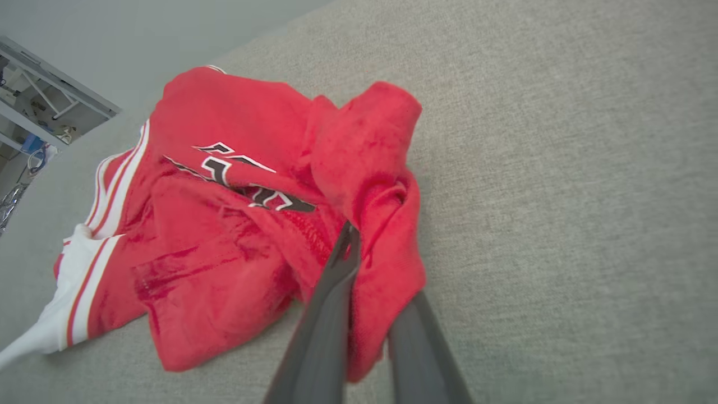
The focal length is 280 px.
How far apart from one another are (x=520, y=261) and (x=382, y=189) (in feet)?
0.245

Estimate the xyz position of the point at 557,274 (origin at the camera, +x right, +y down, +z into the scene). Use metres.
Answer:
(0.084, 0.031, 0.114)

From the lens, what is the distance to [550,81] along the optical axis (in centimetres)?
14.6

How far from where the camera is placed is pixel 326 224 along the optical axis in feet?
0.436

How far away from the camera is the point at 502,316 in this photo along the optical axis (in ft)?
0.378

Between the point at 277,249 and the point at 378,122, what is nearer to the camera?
the point at 378,122

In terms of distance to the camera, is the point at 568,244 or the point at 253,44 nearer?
the point at 568,244

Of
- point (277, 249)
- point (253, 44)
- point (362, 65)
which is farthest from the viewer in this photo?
point (253, 44)

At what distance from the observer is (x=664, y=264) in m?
0.102

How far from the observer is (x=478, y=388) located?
109 millimetres

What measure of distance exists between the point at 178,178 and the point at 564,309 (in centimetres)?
22.9

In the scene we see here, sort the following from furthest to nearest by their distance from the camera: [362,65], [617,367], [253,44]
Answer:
[253,44] → [362,65] → [617,367]

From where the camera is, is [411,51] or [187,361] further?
[411,51]

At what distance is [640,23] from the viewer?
0.462 feet

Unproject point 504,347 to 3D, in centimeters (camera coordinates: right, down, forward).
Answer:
(6.0, 6.0, 11.1)

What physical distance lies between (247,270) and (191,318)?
0.153ft

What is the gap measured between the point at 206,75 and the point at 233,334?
0.648 ft

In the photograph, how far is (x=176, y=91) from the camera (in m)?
0.228

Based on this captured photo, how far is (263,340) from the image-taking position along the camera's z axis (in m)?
0.151

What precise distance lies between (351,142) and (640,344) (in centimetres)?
13.0

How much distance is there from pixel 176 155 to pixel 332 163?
0.150 meters

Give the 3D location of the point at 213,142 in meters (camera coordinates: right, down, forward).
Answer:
(-0.100, -0.040, 0.188)

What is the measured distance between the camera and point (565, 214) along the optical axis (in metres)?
0.120
